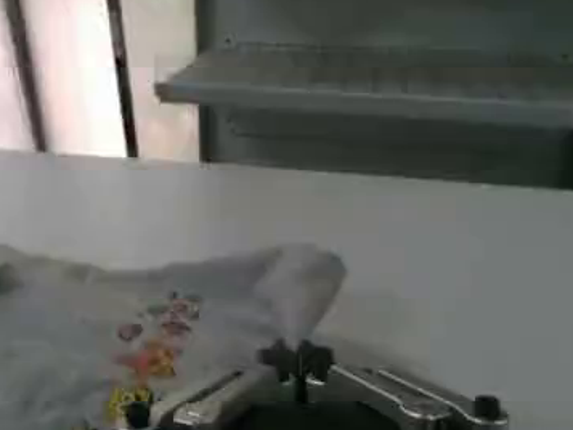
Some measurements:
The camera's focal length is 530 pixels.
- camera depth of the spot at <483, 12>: 1.23 metres
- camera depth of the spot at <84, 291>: 0.28 metres
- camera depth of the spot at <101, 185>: 0.46 metres
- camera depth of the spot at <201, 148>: 1.45 metres
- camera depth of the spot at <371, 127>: 1.35 metres
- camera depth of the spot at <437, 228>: 0.39 metres
